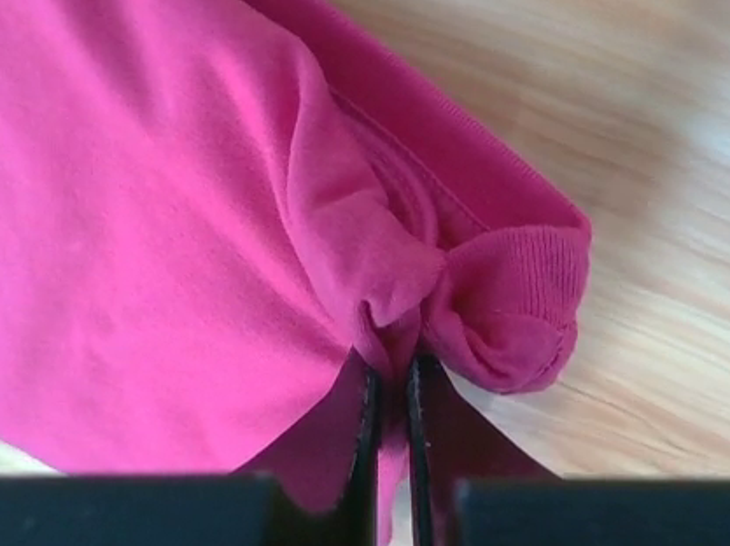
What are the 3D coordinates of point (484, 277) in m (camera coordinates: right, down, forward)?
(0.026, 0.001, 0.149)

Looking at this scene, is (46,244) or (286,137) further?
(46,244)

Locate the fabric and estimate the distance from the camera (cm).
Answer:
(77,158), 19.6 cm

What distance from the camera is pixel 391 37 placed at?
0.540ft

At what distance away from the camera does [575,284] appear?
156 mm

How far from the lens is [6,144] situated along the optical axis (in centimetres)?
20.4

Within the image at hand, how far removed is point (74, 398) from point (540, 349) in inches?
6.88

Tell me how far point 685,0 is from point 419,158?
68mm

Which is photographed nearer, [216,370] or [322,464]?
[322,464]

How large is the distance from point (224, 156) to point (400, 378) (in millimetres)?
78

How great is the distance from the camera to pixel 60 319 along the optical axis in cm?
23.2

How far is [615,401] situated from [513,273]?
0.083 m

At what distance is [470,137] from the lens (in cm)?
16.0

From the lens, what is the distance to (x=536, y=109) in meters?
0.163

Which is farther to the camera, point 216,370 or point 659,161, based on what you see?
point 216,370

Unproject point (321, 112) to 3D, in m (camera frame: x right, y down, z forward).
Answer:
(-0.010, -0.037, 0.156)

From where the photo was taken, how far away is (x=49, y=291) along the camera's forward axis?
22.7cm

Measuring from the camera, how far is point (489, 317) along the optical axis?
0.149 metres
